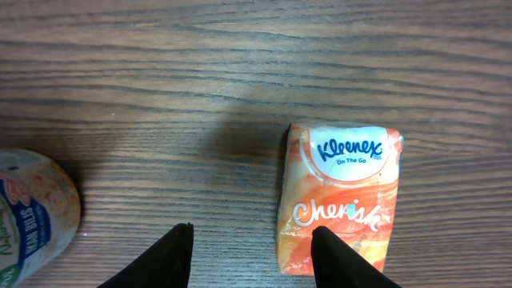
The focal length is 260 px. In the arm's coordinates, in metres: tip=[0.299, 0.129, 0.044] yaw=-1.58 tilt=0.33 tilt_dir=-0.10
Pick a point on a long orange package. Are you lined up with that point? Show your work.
Long orange package: pixel (340, 185)
Spot straight below the gripper: (251, 195)
Offset right in the image ~ 0.041 m
Offset up in the image ~ 0.013 m
Image right, in the arm's axes = (cos(yaw), sin(yaw)) = (cos(-1.58), sin(-1.58)) = (-0.009, -1.000)
Image up, in the arm's axes = (-sin(yaw), cos(yaw)) = (1.000, -0.009)
Move = offset right * image right + offset up * image up = 0.041 * (-0.009, -1.000) + 0.013 * (1.000, -0.009) = (0.013, -0.041) m
New position = tip + move = (0.299, 0.129) + (0.013, -0.041) = (0.312, 0.088) m
Length of the move = sqrt(0.013**2 + (-0.041)**2) = 0.043 m
Lined up (within 0.02 m)? 0.043 >= 0.02, so no
